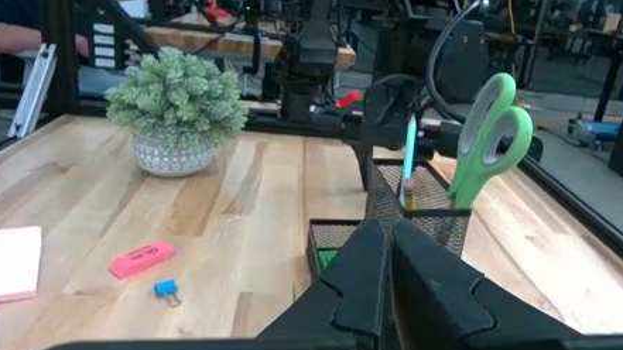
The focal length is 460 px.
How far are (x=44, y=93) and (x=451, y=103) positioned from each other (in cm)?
56.8

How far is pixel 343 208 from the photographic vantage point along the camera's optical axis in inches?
20.93

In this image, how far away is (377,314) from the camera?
0.063m

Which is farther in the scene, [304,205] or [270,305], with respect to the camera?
[304,205]

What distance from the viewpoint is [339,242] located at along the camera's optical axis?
0.429 m

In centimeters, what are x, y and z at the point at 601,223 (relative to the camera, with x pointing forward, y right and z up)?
(52.0, 34.7, -5.9)

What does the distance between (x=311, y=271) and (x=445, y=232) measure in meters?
0.137

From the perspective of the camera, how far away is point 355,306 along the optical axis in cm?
6.5

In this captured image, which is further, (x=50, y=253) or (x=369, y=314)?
(x=50, y=253)

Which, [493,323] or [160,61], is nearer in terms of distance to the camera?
[493,323]

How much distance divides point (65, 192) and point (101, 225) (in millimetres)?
84

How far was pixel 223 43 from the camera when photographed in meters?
1.712

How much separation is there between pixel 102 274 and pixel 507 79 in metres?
0.343

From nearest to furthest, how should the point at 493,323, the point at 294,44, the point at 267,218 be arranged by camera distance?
1. the point at 493,323
2. the point at 267,218
3. the point at 294,44

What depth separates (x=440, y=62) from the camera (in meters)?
0.419

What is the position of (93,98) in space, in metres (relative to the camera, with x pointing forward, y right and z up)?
(0.767, -0.348, 0.125)

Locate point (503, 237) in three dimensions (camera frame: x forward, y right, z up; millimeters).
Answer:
(495, 214, -70)

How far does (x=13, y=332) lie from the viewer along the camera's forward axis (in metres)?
0.321

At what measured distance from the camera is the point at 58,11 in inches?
26.64

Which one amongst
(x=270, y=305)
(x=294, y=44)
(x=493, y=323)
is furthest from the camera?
(x=294, y=44)

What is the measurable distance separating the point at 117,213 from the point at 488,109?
0.365 m

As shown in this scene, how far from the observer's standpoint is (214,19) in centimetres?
203.3

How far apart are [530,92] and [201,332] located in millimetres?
4783
